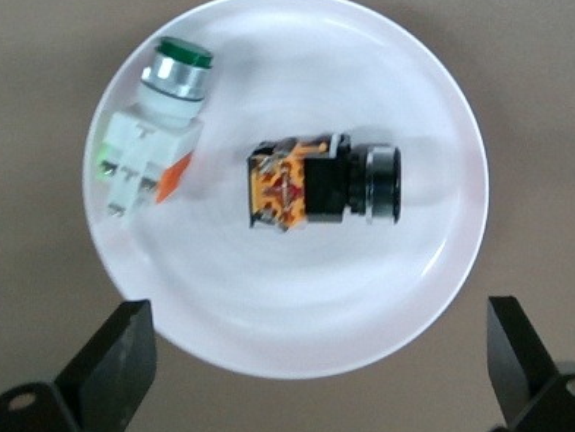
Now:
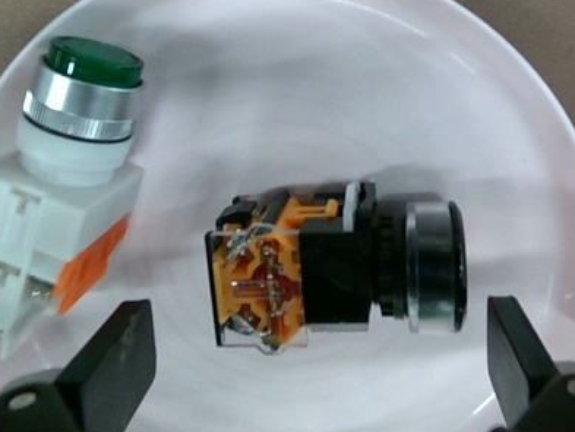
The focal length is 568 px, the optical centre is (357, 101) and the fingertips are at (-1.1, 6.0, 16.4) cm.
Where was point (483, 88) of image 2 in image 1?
[418, 80]
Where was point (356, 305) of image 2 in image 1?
[336, 203]
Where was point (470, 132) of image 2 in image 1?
[409, 106]
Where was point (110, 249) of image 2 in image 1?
[182, 171]
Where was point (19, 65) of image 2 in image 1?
[140, 52]
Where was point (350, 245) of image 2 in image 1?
[333, 166]
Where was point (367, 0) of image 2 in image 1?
[351, 23]
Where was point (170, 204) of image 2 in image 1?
[219, 145]
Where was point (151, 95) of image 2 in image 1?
[215, 75]
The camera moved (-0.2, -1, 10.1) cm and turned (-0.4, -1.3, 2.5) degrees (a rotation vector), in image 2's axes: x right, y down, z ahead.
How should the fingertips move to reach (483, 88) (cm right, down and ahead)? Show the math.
In image 1: (418, 80)
Lens distortion: small
With the camera's turn undone = (418, 80) rotated by (0.4, 1.3, -2.5) degrees = (430, 73)
Disparity in x = 430 - 483 = -53 px
Pixels from centre = 430 - 357 = 73 px
Depth = (focal length · move right - pixels from centre · move ahead) / disparity = (568 · (-0.2) - 73 · 10.1) / (-53) = (-113.6 - 737.3) / (-53) = -850.9 / (-53) = 16.1 cm
Right of the camera = (x - centre x) · depth / focal length = (483 - 357) · 16.1 / 568 = 3.6 cm
Down from the camera = (y - centre y) · depth / focal length = (88 - 101) · 16.1 / 568 = -0.4 cm
From the fingertips = (right, down, depth) - fingertips = (3.6, -0.4, 16.1) - (-1.1, 6.0, 16.4) = (4.7, -6.4, -0.3) cm
Is that point where the fingertips would close? no
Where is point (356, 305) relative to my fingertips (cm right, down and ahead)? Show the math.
In image 1: (336, 203)
Lens distortion: small
With the camera's turn undone = (336, 203) rotated by (0.4, 1.3, -2.5) degrees = (353, 199)
Disparity in y = 199 - 305 = -106 px
Pixels from centre = 199 - 101 = 98 px
Depth = (focal length · move down - pixels from centre · move ahead) / disparity = (568 · (-1) - 98 · 10.1) / (-106) = (-568 - 989.8) / (-106) = -1557.8 / (-106) = 14.7 cm
Right of the camera = (x - centre x) · depth / focal length = (356 - 357) · 14.7 / 568 = 0.0 cm
Down from the camera = (y - centre y) · depth / focal length = (305 - 101) · 14.7 / 568 = 5.3 cm
From the fingertips = (right, down, depth) - fingertips = (0.0, 5.3, 14.7) - (-1.1, 6.0, 16.4) = (1.1, -0.7, -1.7) cm
Is that point where the fingertips would close? yes
